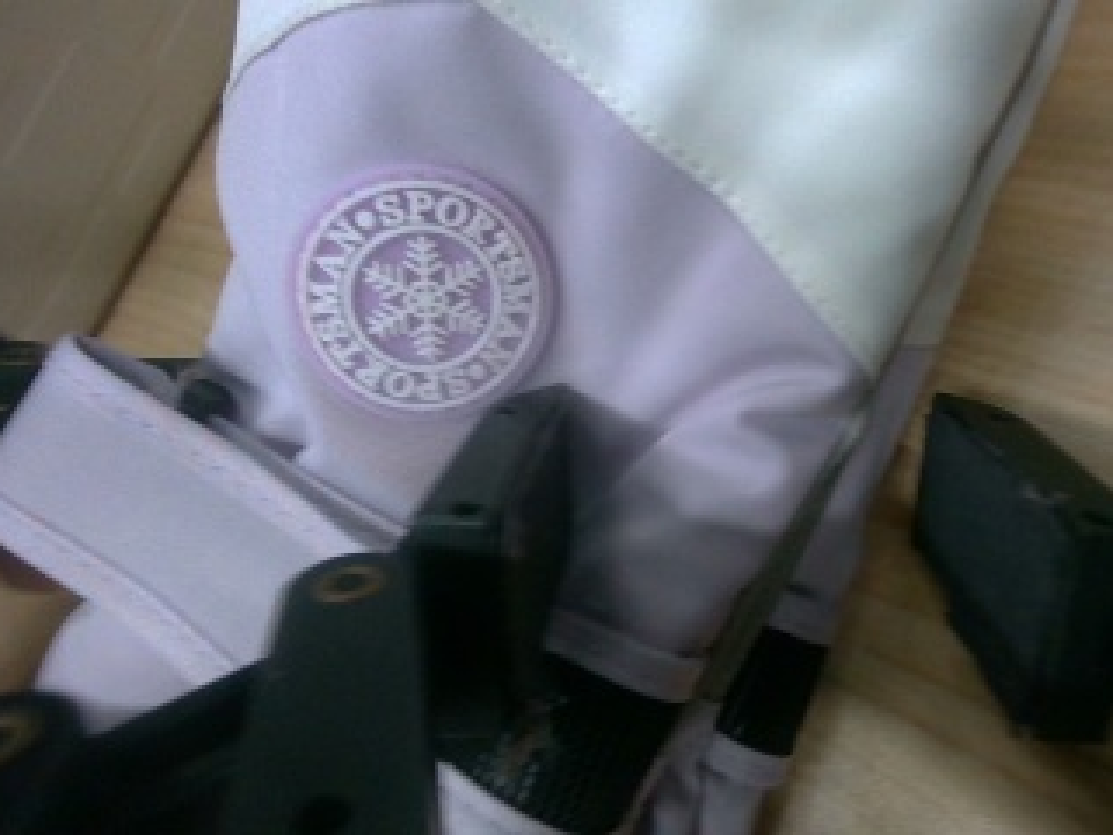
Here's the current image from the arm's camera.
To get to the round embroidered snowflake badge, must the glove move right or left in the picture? Left
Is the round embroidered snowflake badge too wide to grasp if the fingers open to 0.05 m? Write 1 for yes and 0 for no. 0
